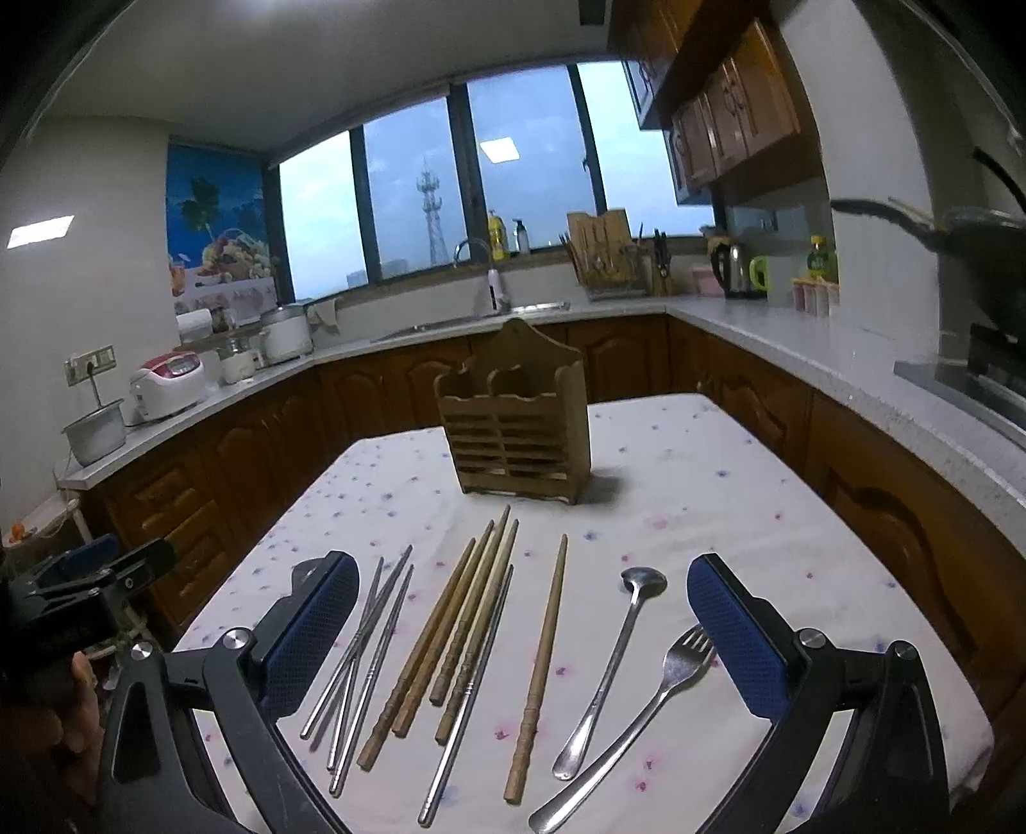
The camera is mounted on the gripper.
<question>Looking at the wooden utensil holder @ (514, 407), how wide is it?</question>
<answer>15.2 cm</answer>
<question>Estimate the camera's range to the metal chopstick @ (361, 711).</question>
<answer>19.2 cm</answer>
